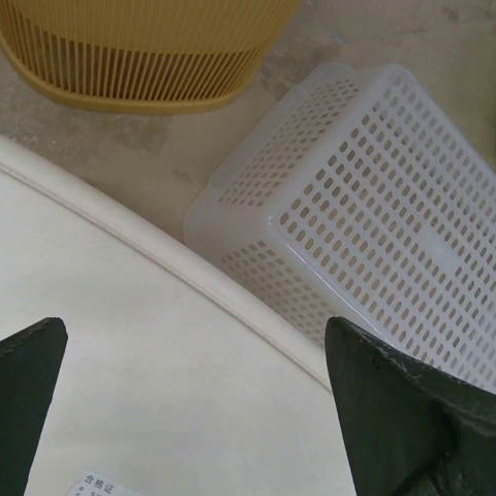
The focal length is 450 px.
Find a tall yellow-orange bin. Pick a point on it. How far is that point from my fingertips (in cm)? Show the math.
Where the fingertips would meet: at (197, 324), depth ≈ 14.8 cm
Tall yellow-orange bin: at (120, 56), depth ≈ 31.9 cm
Forward = object depth - fingertip depth = 31.9 - 14.8 = 17.1 cm
Right of the fingertips ≈ -6.4 cm
Down from the fingertips ≈ -16.5 cm
Distance = √(forward² + right² + down²) = √(17.1² + (-6.4)² + (-16.5)²) = 24.6 cm
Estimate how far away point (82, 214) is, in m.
0.21
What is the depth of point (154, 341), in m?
0.22
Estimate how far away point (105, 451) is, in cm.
21.1
